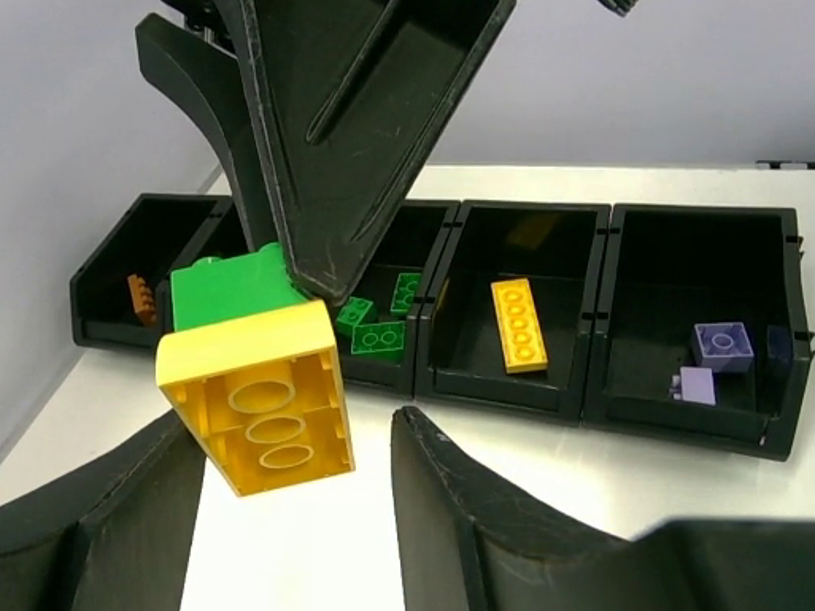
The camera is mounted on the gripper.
Query: To get the lilac brick near (x=722, y=345) out of the picture by the longest sideways route, do I slide it right or left?
Result: left
Query: From the camera's angle, does the lilac brick near (x=722, y=345) head right if it's pushed away from the yellow brick near (x=251, y=384)?
Result: yes
Query: If I add a logo on one half, which half makes it overlap the yellow brick near (x=251, y=384), right or left?
Result: left
